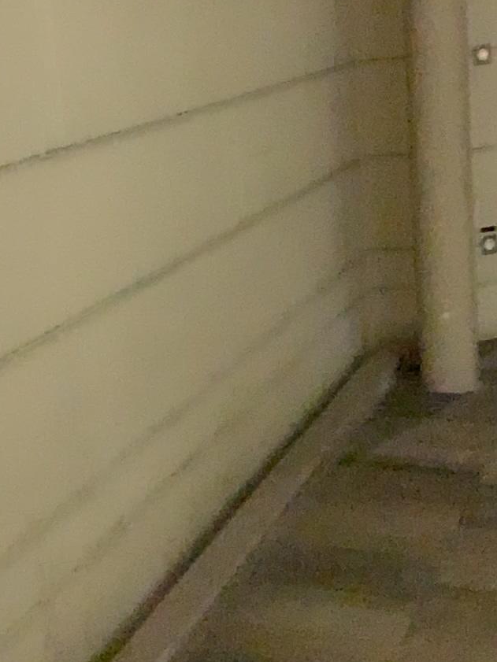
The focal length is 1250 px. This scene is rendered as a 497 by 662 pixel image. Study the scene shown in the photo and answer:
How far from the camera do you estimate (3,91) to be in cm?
260

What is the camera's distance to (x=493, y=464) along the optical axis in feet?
13.4

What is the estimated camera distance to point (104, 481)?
10.3ft

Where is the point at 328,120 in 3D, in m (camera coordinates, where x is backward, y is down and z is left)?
(-4.81, -0.81, -0.31)

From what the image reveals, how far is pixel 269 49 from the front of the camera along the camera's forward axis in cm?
414

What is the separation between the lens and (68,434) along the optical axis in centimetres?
296

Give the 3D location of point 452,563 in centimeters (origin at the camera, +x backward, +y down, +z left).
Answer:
(-344, 61, -54)

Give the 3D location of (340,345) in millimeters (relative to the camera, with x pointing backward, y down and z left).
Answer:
(-4923, 54, -352)

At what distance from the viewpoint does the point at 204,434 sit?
3.72 m

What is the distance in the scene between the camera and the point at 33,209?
275 centimetres

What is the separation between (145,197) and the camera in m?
3.30

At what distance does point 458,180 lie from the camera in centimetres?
464

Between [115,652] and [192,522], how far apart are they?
0.68 metres
